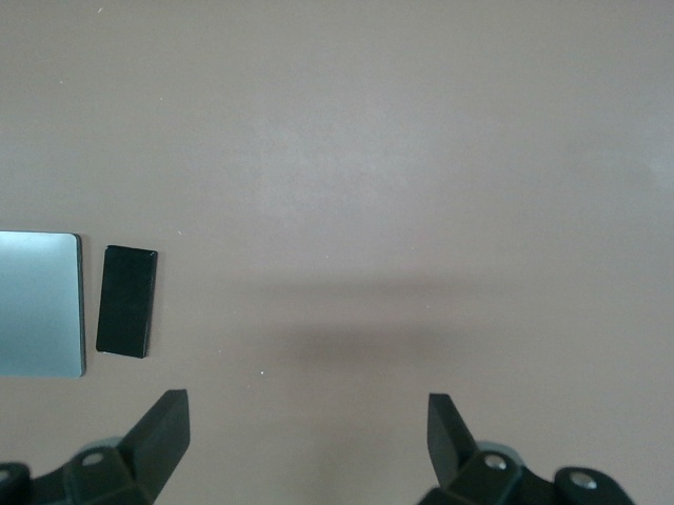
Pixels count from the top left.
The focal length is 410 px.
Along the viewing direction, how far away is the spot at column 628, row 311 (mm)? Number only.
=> 583
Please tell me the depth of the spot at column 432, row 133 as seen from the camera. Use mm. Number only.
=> 560
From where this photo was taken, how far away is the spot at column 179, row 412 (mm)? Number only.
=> 143
